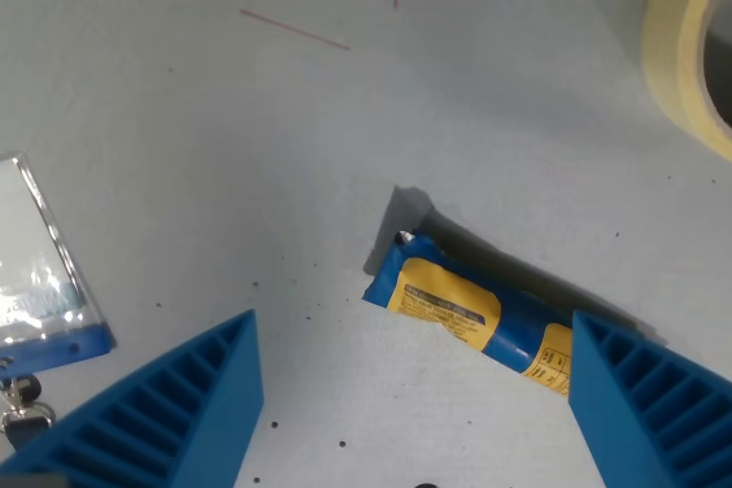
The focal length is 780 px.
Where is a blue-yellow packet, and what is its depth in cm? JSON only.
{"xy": [506, 323], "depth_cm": 34.4}
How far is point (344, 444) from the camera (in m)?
0.409
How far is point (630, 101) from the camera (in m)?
0.333
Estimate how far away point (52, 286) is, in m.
0.369
